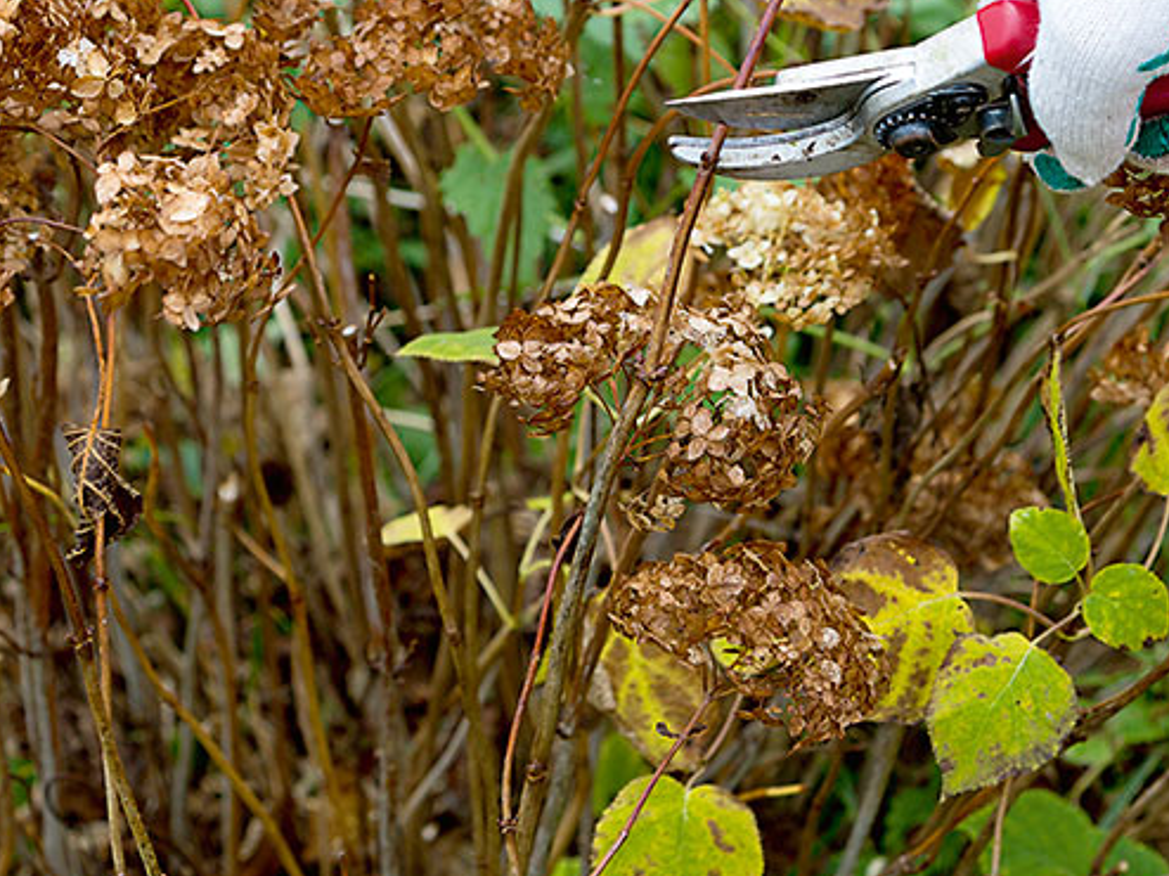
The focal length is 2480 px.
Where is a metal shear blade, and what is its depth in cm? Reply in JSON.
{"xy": [798, 95], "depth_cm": 71.5}
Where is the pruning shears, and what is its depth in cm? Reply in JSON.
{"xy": [995, 91], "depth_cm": 72.1}
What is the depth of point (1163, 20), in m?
0.691
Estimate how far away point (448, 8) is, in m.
0.706
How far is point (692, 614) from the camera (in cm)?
64.1
